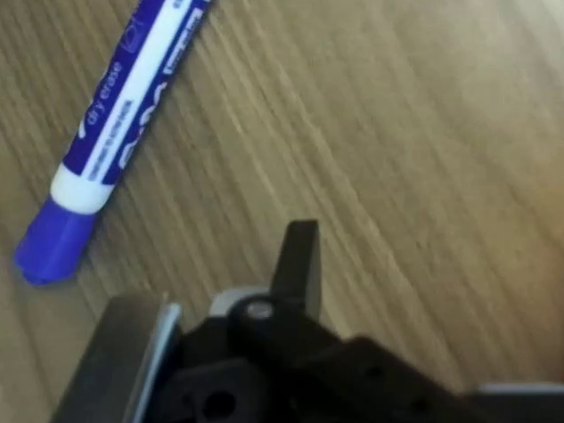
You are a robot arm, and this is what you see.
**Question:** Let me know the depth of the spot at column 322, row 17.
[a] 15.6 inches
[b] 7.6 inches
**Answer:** [b] 7.6 inches

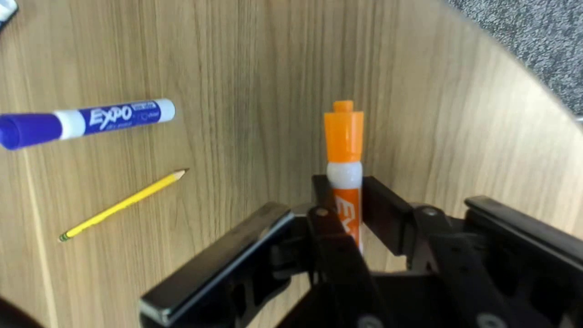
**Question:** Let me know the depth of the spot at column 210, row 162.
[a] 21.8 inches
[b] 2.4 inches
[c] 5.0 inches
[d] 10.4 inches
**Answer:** [d] 10.4 inches

